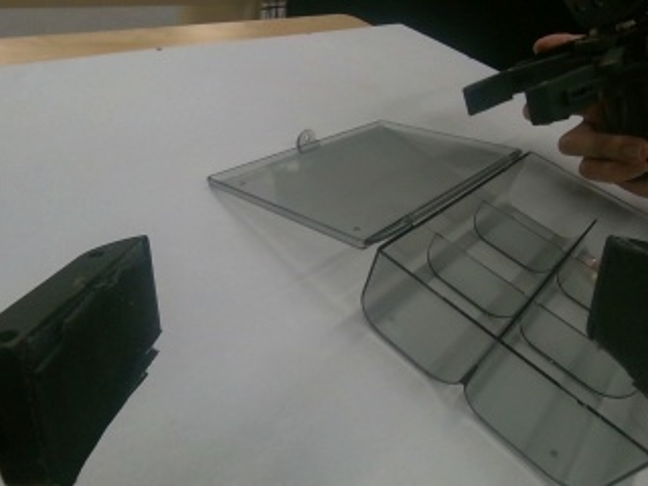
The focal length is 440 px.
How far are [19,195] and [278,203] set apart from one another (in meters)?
0.138

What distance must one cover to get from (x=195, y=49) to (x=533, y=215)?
0.342 m

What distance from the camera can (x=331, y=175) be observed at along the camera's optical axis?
309mm

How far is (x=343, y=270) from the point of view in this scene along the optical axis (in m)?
0.241

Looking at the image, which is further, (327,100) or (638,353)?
(327,100)

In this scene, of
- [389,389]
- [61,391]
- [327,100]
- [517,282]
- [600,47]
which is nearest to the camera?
[61,391]

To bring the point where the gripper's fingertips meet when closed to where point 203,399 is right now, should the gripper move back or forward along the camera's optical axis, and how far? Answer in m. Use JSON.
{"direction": "forward", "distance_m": 0.059}

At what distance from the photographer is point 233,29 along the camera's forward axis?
53.4 centimetres

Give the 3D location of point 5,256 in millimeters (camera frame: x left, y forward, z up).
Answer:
(146, 200, -6)

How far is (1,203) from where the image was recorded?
0.738 ft

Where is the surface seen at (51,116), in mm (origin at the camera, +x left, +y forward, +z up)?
(183, 294, 85)

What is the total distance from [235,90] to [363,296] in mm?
249

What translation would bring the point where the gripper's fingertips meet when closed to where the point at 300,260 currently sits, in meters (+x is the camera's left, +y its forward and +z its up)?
(0.023, 0.129, -0.007)

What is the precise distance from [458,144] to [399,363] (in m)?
0.252

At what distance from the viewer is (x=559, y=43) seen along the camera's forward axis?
0.326 meters

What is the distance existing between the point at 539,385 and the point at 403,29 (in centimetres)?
58.5

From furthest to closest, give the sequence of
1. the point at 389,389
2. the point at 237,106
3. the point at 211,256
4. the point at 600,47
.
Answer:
1. the point at 237,106
2. the point at 600,47
3. the point at 211,256
4. the point at 389,389

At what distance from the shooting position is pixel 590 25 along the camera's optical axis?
307 millimetres

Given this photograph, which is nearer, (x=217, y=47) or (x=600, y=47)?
(x=600, y=47)

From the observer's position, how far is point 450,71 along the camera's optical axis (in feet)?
1.784

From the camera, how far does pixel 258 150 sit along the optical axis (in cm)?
31.3

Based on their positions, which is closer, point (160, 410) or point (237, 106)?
point (160, 410)

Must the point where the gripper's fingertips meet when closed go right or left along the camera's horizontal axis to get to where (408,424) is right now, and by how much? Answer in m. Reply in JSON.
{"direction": "right", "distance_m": 0.024}

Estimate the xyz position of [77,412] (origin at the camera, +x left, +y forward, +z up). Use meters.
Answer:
(0.036, 0.064, -0.025)

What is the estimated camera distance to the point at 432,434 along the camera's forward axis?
180 mm

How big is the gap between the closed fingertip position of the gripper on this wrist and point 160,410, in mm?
107

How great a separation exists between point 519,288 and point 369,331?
0.341 ft
